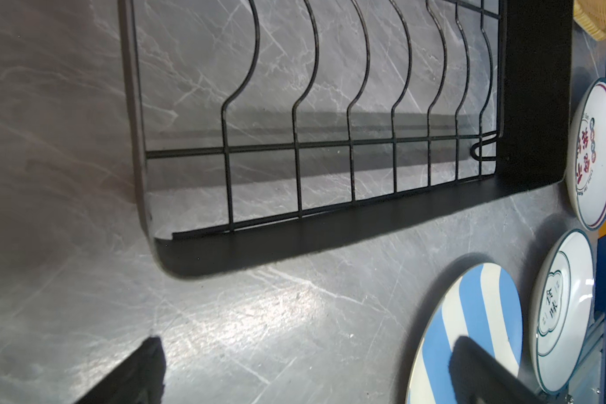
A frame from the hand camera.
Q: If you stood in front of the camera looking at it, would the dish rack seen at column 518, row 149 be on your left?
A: yes
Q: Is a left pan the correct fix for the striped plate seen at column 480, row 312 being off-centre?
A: no
